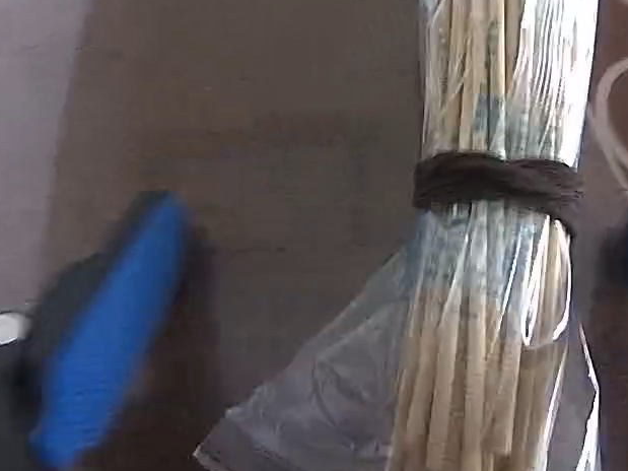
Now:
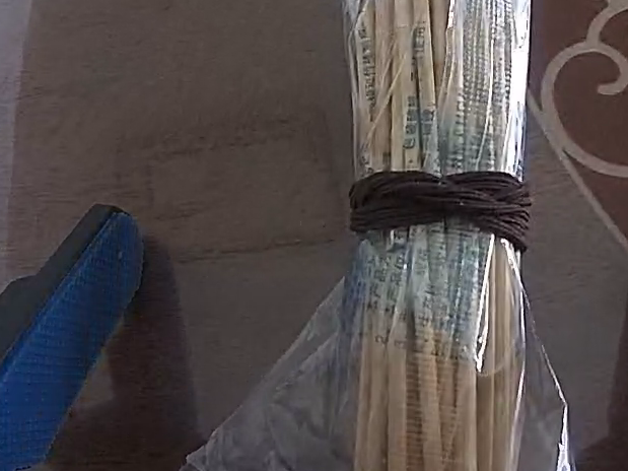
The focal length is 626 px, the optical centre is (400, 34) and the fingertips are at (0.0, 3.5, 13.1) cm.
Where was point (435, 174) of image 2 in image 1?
[500, 156]
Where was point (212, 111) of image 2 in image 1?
[272, 100]
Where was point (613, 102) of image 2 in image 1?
out of view
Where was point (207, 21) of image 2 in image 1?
[273, 10]
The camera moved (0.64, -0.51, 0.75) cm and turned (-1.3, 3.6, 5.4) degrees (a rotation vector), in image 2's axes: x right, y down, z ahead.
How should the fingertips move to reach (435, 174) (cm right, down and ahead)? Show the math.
In image 1: (500, 156)
Lens distortion: small
Without the rotation = (500, 156) rotated by (1.3, -3.6, -5.4) degrees = (470, 132)
Shift in y = 132 - 174 = -42 px
Pixels from centre = 132 - 34 = 98 px
Depth = (focal length * move down - pixels from centre * move ahead) / shift = (626 * (-0.51) - 98 * 0.75) / (-42) = (-319.26 - 73.5) / (-42) = -392.76 / (-42) = 9.4 cm
Right of the camera = (x - centre x) * depth / focal length = (435 - 400) * 9.4 / 626 = 0.5 cm
Down from the camera = (y - centre y) * depth / focal length = (174 - 34) * 9.4 / 626 = 2.1 cm
Offset = (right, down, depth) - fingertips = (0.5, 2.1, 9.4) - (0.0, 3.5, 13.1) = (0.5, -1.4, -3.7) cm
Between the fingers? no
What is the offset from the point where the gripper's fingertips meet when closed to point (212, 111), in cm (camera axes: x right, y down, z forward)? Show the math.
In image 1: (272, 100)
Lens distortion: too large to triangulate
Depth ≈ 13.6 cm
Right of the camera = (x - centre x) * depth / focal length = (212 - 400) * 13.6 / 626 = -4.1 cm
Down from the camera = (y - centre y) * depth / focal length = (111 - 34) * 13.6 / 626 = 1.7 cm
Offset = (right, down, depth) - fingertips = (-4.1, 1.7, 13.6) - (0.0, 3.5, 13.1) = (-4.1, -1.8, 0.5) cm
Between the fingers? maybe
